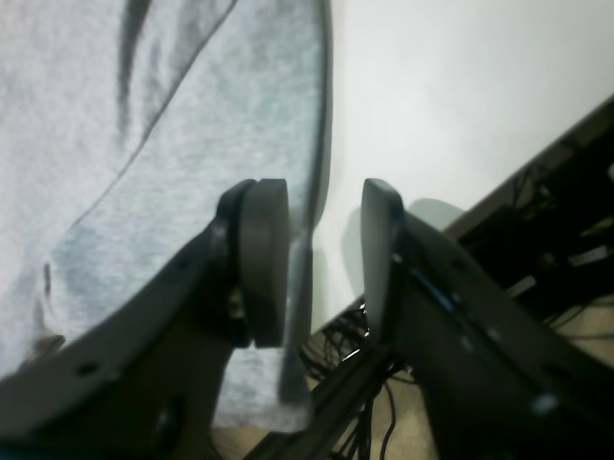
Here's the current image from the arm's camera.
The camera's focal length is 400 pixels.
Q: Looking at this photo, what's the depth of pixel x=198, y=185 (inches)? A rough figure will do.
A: Close to 7 in.
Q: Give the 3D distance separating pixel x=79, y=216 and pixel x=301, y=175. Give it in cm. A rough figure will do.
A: 14 cm
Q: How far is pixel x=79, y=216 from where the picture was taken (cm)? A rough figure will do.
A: The camera is 23 cm from pixel x=79, y=216.
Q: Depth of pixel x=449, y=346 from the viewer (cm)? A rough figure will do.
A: The depth is 7 cm.
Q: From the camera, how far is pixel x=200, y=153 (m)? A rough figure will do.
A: 0.18 m from the camera.
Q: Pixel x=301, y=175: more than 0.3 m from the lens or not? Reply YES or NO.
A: NO
